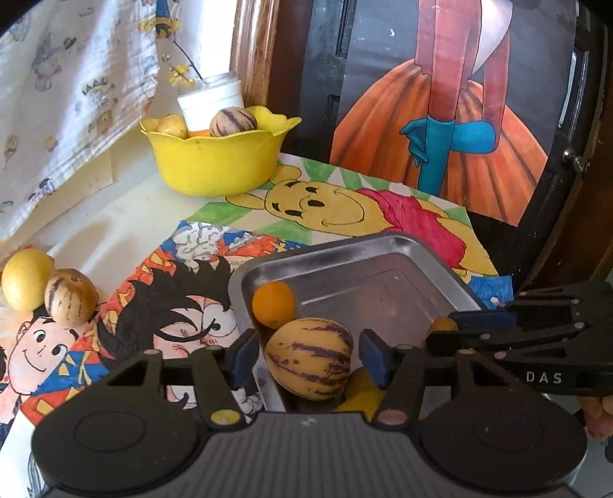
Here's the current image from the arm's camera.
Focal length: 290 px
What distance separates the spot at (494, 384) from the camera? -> 0.072m
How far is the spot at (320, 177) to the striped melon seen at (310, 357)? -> 0.361m
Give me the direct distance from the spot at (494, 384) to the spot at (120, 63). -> 0.434m
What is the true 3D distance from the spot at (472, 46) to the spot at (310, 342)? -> 0.741m
